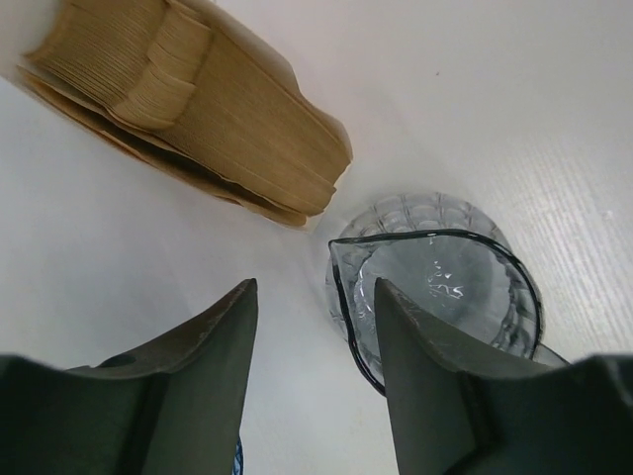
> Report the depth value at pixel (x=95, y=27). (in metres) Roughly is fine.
0.14
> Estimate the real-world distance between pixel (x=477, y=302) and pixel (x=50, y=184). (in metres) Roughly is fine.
0.31
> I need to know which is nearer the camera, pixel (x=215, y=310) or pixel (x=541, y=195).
pixel (x=215, y=310)
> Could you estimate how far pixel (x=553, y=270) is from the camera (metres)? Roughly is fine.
0.24
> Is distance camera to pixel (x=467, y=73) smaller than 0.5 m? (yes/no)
Yes
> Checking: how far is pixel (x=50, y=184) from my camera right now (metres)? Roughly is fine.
0.28
